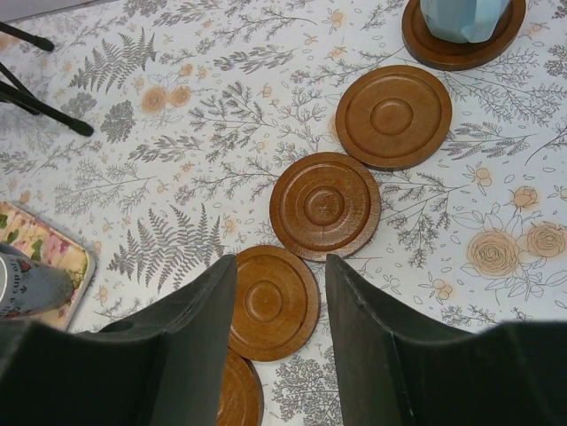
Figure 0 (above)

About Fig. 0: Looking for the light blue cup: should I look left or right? right
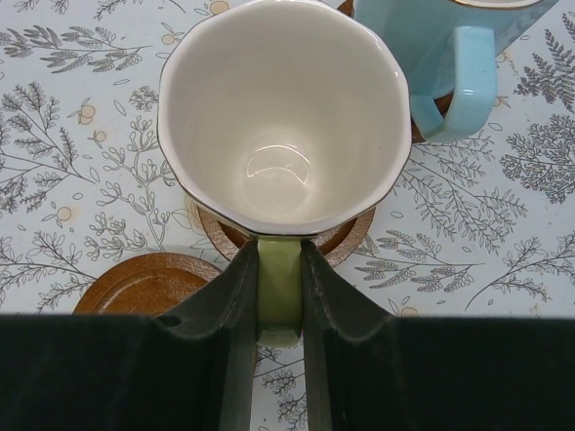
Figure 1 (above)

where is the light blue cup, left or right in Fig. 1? right
